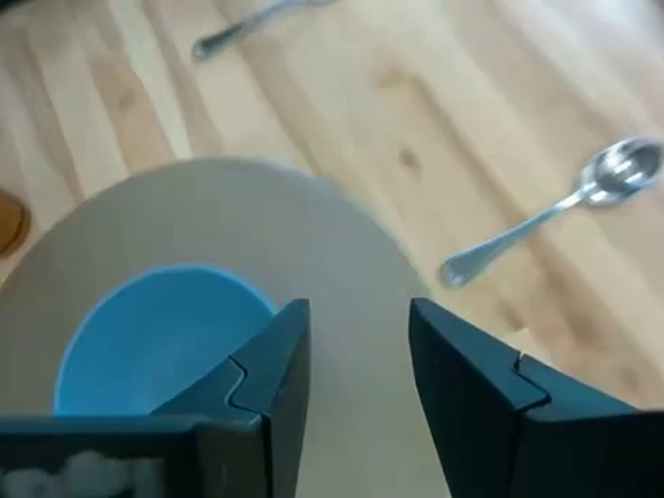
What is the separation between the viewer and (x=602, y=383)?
0.302m

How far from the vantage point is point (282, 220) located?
1.192ft

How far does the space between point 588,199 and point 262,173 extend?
255 mm

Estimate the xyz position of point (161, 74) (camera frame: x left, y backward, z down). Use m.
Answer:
(0.162, -0.422, -0.165)

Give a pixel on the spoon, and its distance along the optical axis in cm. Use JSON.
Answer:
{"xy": [565, 208], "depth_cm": 33.9}

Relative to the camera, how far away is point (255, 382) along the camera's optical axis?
0.066 metres

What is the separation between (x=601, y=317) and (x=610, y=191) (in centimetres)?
9.2

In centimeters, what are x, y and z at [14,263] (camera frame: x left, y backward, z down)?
(27.2, -37.9, 1.3)

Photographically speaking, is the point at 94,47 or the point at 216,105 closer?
the point at 216,105

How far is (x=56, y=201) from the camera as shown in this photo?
393 millimetres

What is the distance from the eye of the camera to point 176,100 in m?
0.411

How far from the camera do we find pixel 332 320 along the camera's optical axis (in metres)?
0.335

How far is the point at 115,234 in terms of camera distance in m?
0.376

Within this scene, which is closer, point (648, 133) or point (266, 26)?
point (648, 133)

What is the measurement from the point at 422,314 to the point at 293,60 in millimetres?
367

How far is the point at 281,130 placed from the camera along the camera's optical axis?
1.275 ft

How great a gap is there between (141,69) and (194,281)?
254 millimetres

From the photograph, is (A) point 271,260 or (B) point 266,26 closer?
(A) point 271,260
